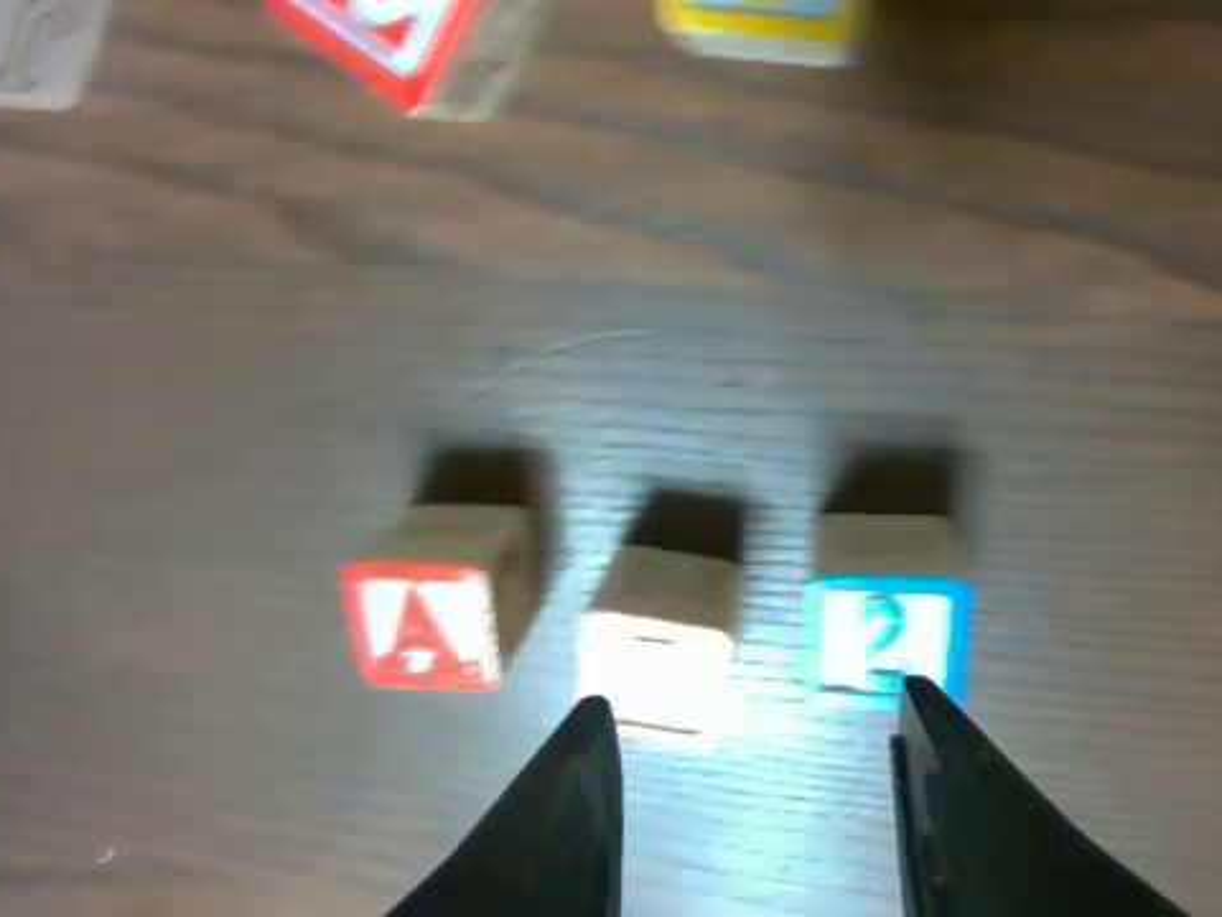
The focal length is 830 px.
Q: Is the x-value of the block at (441, 576) larger than that of the cube at (887, 589) in the image?
A: no
Q: Which would a vertical shutter slit moving right-to-left across the frame expose last, the cube at (887, 589) or the block at (441, 576)?
A: the block
